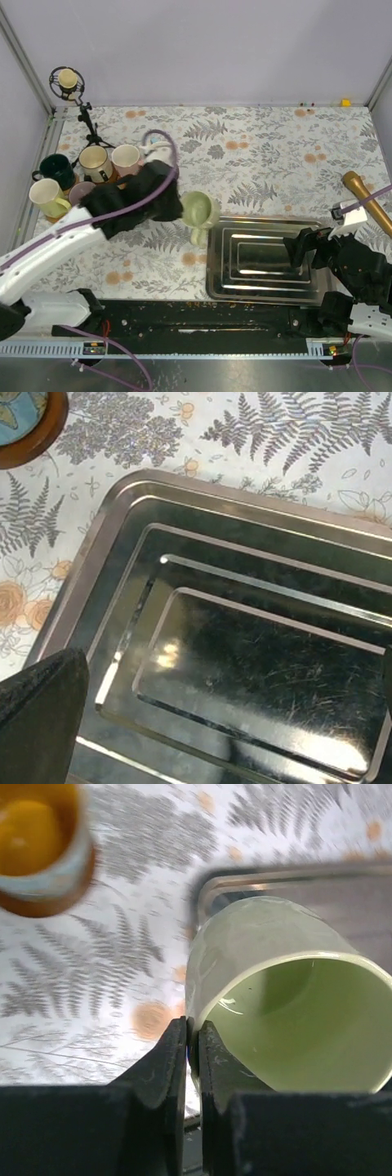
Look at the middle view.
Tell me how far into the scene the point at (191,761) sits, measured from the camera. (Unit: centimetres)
35.6

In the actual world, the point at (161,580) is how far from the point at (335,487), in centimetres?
15.2

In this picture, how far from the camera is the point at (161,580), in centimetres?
41.0

